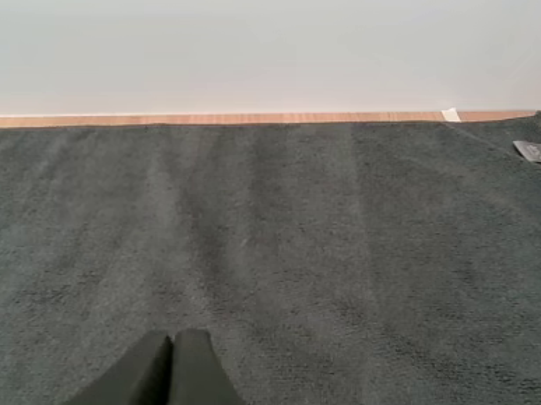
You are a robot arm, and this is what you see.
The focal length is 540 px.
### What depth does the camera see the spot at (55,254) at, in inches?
The camera is 12.8 inches from the spot at (55,254).

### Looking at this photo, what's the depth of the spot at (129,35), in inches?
Approximately 17.2 inches.

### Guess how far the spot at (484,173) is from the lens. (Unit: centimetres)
Close to 40.3 centimetres.

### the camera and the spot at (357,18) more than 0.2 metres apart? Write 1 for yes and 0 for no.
1

